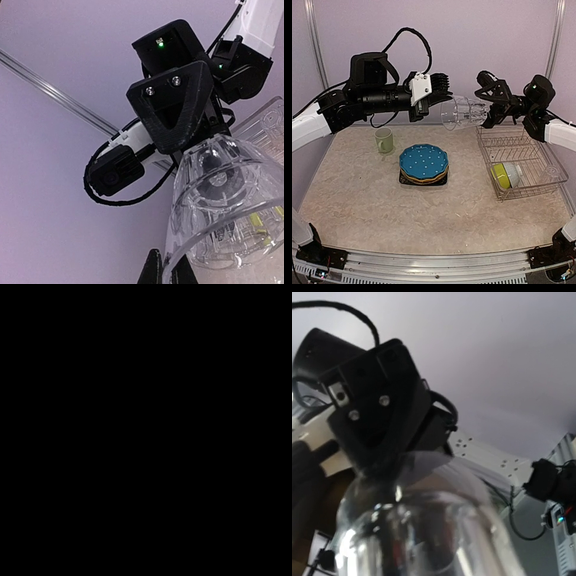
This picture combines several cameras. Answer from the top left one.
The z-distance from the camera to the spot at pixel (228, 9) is 48 cm.
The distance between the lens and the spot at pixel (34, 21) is 60 cm.
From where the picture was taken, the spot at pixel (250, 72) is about 24 cm away.
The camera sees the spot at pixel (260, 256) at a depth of 11 cm.
